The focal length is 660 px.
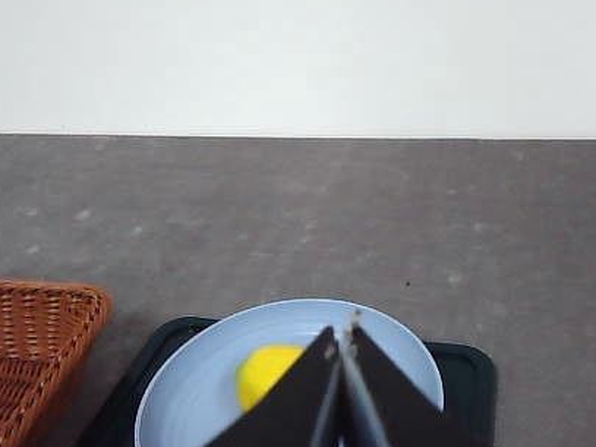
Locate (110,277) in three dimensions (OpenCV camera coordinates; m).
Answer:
(-0.175, 0.051, 0.635)

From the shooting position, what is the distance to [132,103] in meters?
0.89

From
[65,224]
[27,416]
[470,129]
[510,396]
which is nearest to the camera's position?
[27,416]

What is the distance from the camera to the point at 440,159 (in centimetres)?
75.8

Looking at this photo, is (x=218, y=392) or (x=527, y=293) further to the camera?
(x=527, y=293)

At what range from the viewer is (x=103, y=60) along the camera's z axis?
0.87 m

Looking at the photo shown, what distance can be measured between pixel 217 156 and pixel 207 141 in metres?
0.05

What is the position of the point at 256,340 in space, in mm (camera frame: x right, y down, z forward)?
(-31, 89, 504)

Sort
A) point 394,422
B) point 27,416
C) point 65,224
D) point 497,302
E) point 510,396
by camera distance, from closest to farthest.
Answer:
point 394,422 < point 27,416 < point 510,396 < point 497,302 < point 65,224

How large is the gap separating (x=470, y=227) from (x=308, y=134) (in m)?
0.29

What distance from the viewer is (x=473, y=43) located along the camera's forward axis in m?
0.74

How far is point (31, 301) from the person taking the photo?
1.712 feet

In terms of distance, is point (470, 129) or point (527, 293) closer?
point (527, 293)

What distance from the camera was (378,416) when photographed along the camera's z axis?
92 mm

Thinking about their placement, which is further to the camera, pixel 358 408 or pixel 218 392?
pixel 218 392

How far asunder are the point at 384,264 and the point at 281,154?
0.880ft

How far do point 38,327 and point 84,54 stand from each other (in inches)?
18.32

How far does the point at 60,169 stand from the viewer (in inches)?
33.39

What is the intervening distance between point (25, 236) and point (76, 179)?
12.3 cm

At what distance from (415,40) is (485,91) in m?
0.10

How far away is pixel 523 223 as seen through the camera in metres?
0.63

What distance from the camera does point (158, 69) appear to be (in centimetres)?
85.8

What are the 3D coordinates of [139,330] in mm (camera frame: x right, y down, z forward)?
(-131, 89, 563)
